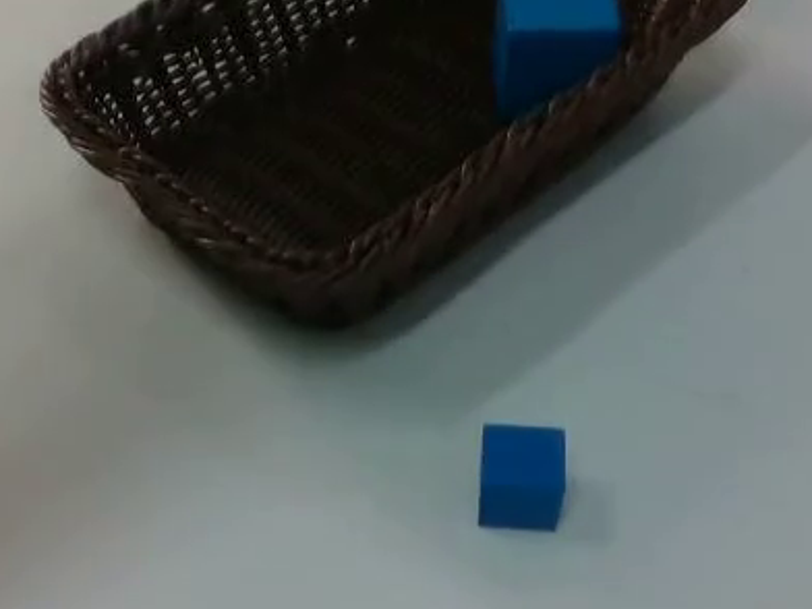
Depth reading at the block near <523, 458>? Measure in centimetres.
About 44.5 centimeters
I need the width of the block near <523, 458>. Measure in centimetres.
About 2.9 centimeters
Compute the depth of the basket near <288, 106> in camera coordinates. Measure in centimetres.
About 62.0 centimeters
